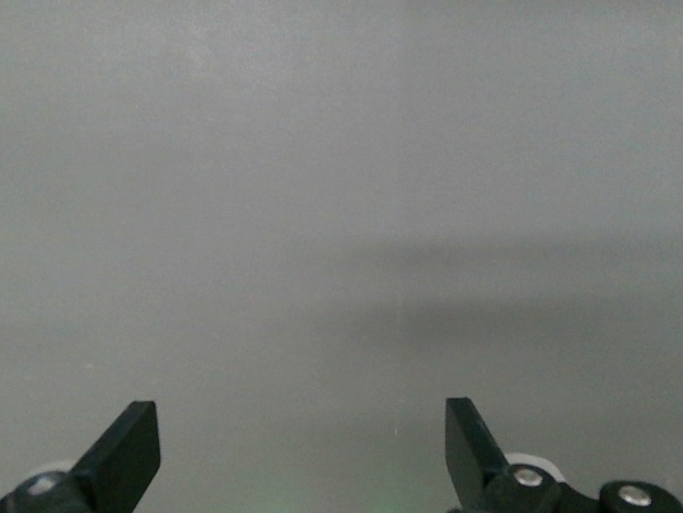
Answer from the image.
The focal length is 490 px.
From where this photo was taken, how far away is the spot at pixel column 181, row 500? Tell me briefly.
About 64.5 centimetres from the camera.

Can you tell me whether the spot at pixel column 622, row 493 or the spot at pixel column 221, row 383 is closer to the camera? Answer in a sentence.
It's the spot at pixel column 622, row 493.

I'd like the distance from the camera to the spot at pixel column 444, row 234. Tell me briefly.
55.5 centimetres from the camera.

